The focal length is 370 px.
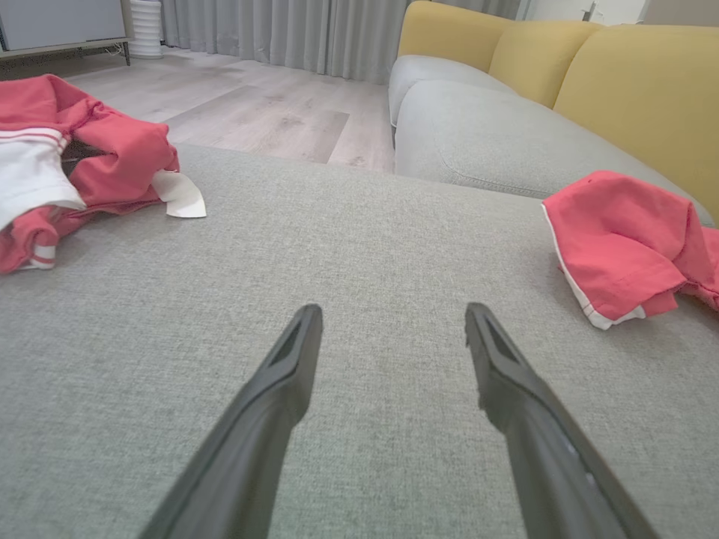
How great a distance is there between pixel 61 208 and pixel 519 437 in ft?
0.86

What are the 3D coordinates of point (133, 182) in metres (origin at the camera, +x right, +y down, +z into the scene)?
(-0.143, -0.056, 0.246)

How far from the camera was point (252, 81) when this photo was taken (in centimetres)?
262.4

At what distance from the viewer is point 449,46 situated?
2.46 m

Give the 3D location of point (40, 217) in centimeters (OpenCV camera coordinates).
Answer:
(-16.5, -2.7, 19.9)

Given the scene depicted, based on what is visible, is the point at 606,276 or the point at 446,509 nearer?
the point at 446,509

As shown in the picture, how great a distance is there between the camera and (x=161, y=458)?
0.449ft

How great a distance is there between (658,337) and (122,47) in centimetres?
321.4

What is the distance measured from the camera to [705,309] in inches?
9.37

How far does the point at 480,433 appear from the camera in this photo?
153 mm

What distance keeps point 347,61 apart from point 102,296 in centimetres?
368.5

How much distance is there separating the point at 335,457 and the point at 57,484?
97 millimetres

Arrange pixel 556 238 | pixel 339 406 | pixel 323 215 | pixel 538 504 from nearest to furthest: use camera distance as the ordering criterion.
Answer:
pixel 538 504, pixel 339 406, pixel 556 238, pixel 323 215

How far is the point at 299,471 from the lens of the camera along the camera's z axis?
0.449ft

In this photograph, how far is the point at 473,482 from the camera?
13.7cm

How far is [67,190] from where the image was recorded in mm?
219

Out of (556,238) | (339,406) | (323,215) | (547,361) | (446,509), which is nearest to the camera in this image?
(446,509)

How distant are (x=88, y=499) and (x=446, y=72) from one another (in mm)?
1895

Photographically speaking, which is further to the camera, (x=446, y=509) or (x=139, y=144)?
(x=139, y=144)

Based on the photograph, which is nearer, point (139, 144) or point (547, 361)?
point (547, 361)

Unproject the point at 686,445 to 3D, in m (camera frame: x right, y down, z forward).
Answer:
(0.157, 0.085, 0.155)

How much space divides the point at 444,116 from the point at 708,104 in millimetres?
573

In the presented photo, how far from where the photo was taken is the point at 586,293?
0.21 meters
